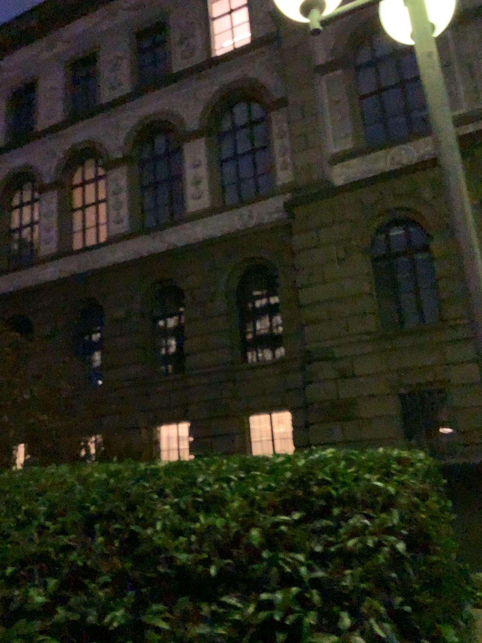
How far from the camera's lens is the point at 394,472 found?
2180mm

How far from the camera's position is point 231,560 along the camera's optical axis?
1736 mm

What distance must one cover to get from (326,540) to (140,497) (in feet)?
2.69

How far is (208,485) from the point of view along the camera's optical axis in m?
2.21

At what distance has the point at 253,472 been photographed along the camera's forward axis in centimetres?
227

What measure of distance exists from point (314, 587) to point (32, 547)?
1.03 meters

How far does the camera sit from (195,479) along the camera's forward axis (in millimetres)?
2287

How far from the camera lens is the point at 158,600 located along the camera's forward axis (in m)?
1.65

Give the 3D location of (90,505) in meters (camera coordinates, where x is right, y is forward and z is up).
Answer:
(-0.61, 2.18, -0.77)

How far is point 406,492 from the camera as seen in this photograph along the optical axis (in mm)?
1980

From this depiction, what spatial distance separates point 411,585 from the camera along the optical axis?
1.60 meters

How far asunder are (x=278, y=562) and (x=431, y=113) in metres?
2.37

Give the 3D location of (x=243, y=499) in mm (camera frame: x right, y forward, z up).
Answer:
(13, 2012, -691)

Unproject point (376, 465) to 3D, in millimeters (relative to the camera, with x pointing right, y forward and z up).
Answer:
(581, 2291, -637)

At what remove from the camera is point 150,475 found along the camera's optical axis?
2.45 metres
